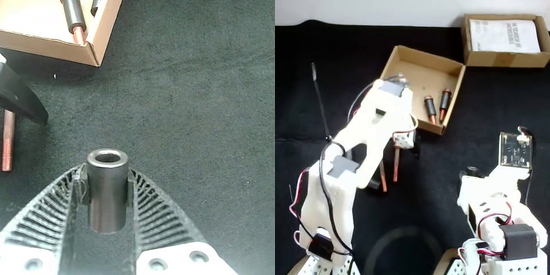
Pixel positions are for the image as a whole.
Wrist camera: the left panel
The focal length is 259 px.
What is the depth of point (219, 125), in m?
0.226
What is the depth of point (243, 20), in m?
0.248
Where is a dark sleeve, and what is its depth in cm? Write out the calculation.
Position in the image: (107, 197)
Edge pixels: (107, 148), (107, 234)
Apparent span = 234 - 148 = 86 px
Physical span: about 4.2 cm
Depth = focal length * physical span / apparent span = 259 * 4.2 / 86 = 12.6 cm
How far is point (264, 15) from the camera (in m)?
0.246
